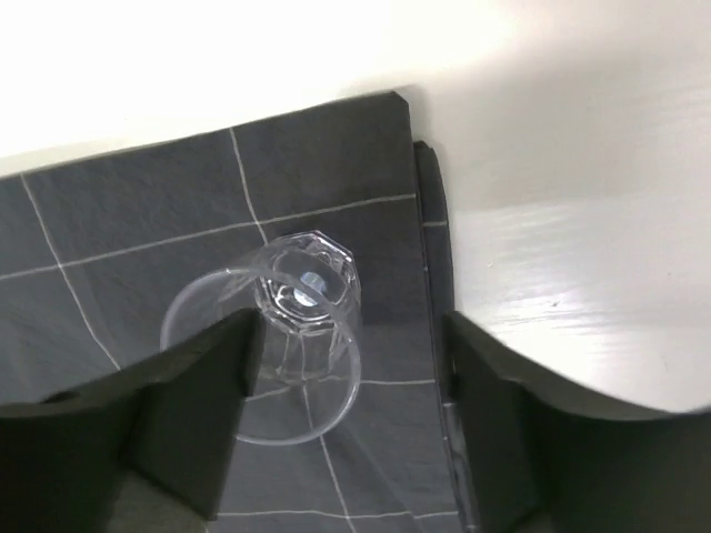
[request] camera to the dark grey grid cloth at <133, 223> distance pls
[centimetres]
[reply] Estimated at 19.1 cm.
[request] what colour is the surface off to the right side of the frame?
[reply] It's white or very pale grey.
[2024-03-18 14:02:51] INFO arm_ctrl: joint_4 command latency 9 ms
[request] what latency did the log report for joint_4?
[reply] 9 ms
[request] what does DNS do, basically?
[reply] Translates domain names into IP addresses
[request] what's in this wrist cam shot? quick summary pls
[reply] A clear, empty glass stands on a folded dark grey cloth with light grid lines, on a pale shiny surface, with the dark gripper fingers in the foreground.
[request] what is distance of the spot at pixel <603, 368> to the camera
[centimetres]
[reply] Maybe 19.9 cm.
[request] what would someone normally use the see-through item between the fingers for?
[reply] Drinking from
